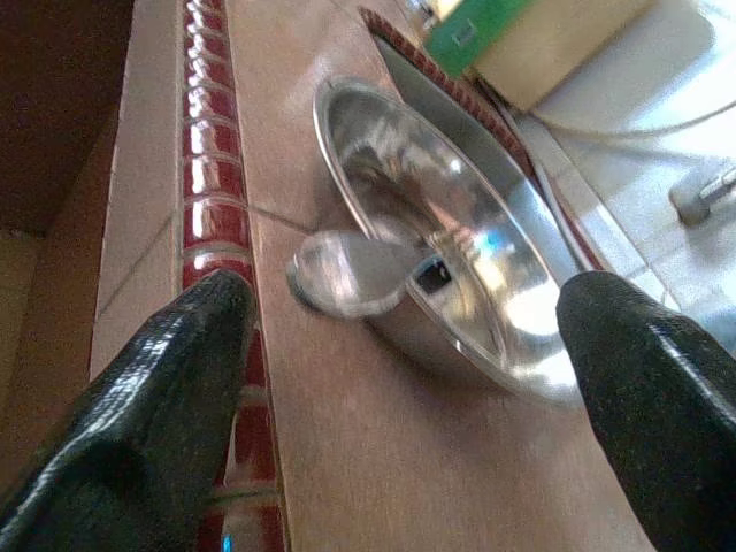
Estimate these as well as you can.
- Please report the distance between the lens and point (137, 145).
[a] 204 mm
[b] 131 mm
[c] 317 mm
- [a] 204 mm
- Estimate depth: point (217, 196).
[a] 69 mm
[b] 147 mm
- [b] 147 mm
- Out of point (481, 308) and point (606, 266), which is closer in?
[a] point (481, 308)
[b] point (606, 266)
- [a] point (481, 308)
